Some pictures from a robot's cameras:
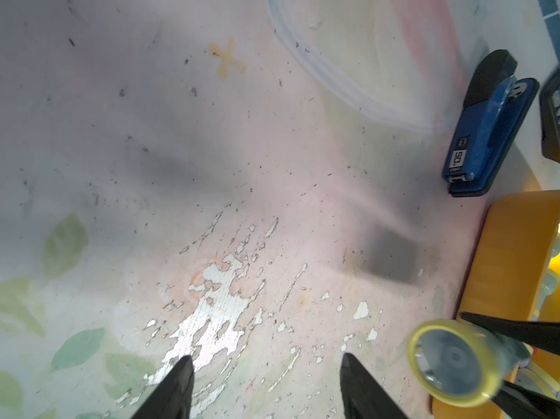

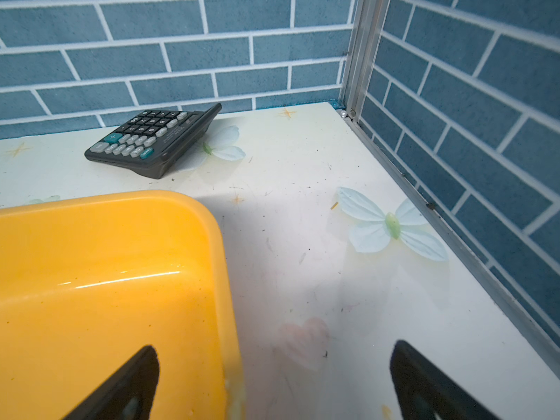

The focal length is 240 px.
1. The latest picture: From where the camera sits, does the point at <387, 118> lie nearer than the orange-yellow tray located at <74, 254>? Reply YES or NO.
NO
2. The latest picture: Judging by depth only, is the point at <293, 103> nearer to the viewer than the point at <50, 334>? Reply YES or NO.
NO
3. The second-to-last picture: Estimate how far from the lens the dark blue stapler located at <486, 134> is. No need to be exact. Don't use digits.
Twenty-seven centimetres
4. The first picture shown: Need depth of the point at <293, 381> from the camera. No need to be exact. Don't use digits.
Twenty centimetres
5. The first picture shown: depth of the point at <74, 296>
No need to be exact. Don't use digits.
Twelve centimetres
